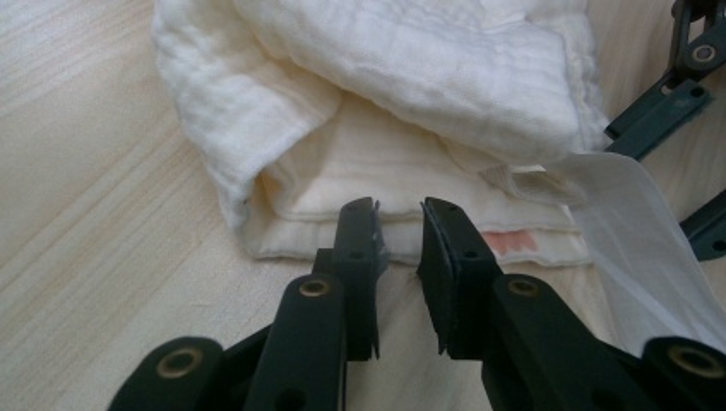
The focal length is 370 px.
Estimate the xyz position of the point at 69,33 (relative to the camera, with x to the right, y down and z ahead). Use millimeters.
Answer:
(-106, -62, 133)

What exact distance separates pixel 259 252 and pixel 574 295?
0.291ft

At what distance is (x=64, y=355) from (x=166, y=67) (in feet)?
0.25

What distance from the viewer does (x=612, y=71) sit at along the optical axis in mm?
174

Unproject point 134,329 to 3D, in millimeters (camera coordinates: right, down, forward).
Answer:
(-60, 32, 96)

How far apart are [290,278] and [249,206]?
21mm

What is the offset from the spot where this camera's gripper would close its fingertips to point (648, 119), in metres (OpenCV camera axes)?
(0.078, -0.034, 0.000)

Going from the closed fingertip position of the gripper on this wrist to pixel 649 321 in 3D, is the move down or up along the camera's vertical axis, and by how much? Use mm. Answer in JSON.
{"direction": "down", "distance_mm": 21}

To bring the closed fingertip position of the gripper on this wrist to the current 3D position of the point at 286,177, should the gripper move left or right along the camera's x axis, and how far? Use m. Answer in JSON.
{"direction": "left", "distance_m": 0.029}

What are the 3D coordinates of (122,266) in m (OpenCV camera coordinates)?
(-0.067, 0.017, 0.102)

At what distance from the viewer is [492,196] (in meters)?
0.11

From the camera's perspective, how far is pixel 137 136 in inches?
4.71

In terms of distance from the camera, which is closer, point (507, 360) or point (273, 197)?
point (507, 360)

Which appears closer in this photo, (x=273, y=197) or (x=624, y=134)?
(x=273, y=197)

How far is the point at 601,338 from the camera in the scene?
0.10 metres

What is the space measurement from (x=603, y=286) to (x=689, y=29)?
0.09 m

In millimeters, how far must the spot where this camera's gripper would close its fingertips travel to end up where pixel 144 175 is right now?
79

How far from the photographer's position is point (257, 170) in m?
0.09

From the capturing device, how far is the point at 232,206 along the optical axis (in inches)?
3.48

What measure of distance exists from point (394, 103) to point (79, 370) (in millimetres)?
100

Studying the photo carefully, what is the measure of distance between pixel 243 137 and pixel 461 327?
6.5 centimetres

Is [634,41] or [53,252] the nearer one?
[53,252]

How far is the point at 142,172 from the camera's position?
11.5 centimetres

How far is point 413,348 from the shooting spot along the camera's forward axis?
10.6 centimetres

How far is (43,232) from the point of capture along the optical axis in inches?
4.04

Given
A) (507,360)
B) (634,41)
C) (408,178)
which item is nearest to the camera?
(507,360)

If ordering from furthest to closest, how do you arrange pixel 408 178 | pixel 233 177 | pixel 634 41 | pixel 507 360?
pixel 634 41
pixel 408 178
pixel 233 177
pixel 507 360
